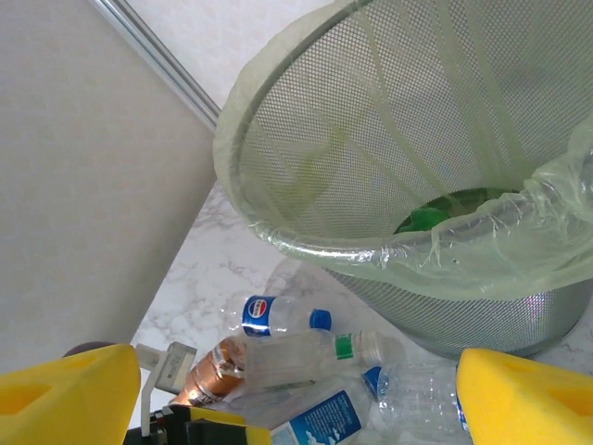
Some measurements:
Work out how far the surface at 358,288 is from the camera's viewpoint.
(A) 45.6 cm
(B) 25.4 cm
(C) 82.1 cm
B

From the camera's viewpoint, is the surface at 94,427 closer in than the surface at 528,108?
(A) No
(B) Yes
B

Depth estimate for the surface at 390,309, please.
(A) 26.7 cm
(B) 55.7 cm
A

